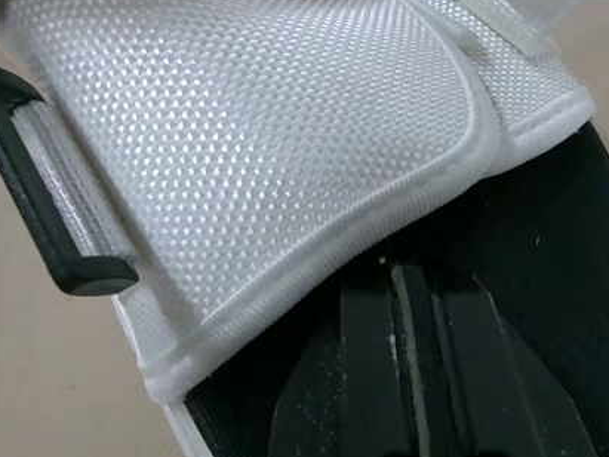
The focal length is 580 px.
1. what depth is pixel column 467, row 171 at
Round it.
4 inches
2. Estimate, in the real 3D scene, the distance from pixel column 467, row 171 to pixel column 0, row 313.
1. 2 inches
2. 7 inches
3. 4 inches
3
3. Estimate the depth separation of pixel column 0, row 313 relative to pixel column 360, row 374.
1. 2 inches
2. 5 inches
1
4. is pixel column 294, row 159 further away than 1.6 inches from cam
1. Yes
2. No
1
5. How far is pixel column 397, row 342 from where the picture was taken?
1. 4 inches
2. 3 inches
2
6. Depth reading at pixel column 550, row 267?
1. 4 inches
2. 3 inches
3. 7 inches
1
